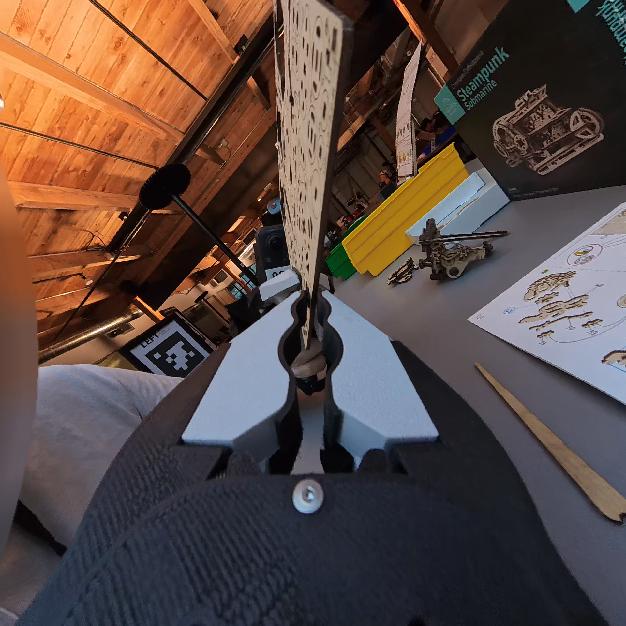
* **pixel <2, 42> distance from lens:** 176.1 cm
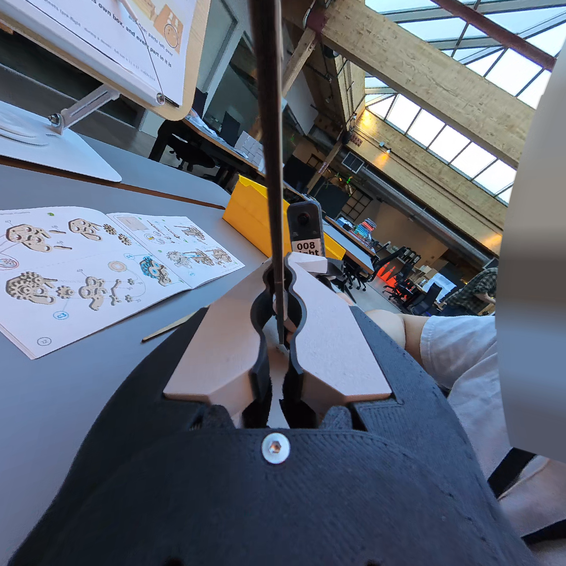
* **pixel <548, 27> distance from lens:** 353.3 cm
